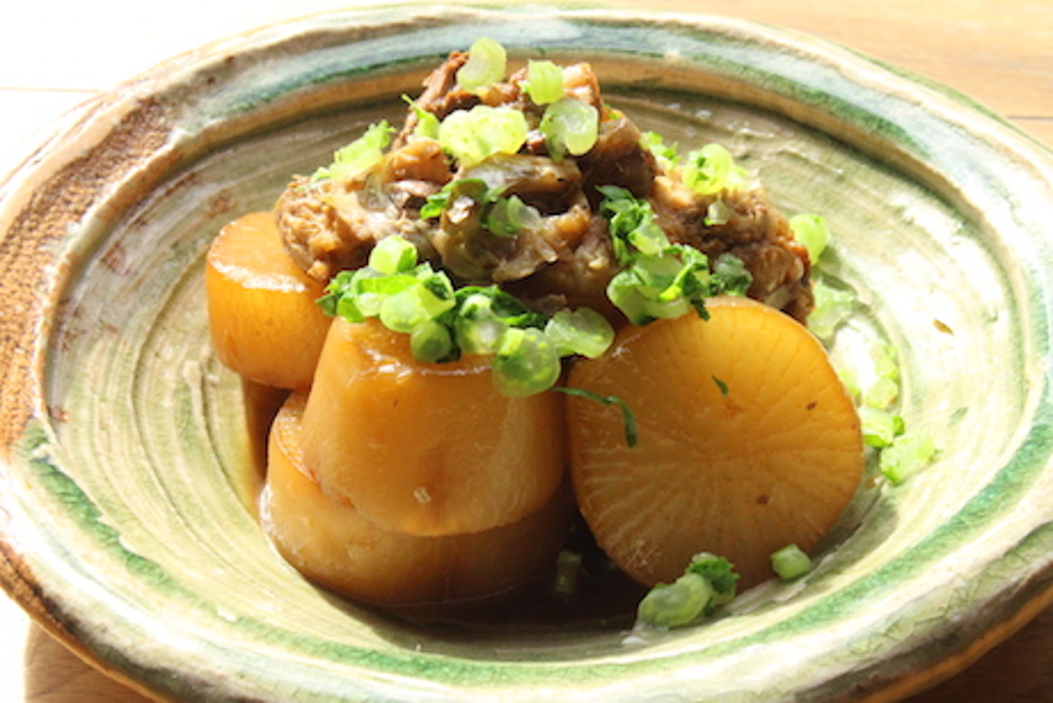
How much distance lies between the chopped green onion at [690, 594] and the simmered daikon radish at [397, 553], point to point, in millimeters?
54
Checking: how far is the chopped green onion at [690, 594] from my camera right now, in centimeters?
27.6
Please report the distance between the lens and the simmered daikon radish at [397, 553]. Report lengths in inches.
11.6
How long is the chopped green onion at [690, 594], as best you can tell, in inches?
0.7
